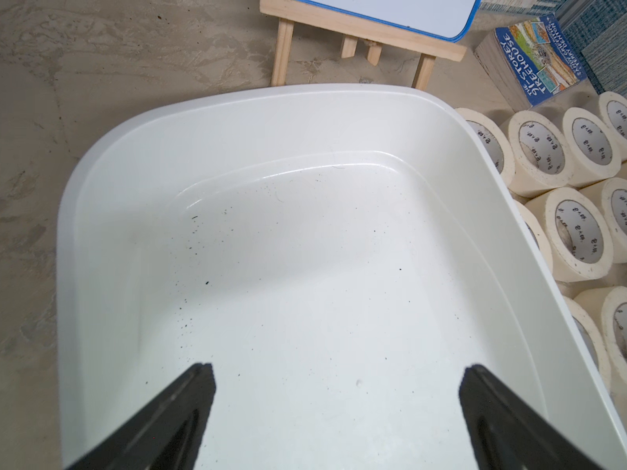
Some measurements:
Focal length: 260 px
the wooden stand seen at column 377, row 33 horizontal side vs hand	Right
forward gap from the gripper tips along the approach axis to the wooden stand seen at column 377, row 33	24.6 cm
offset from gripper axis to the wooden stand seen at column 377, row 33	3.5 cm to the right, 13.1 cm up
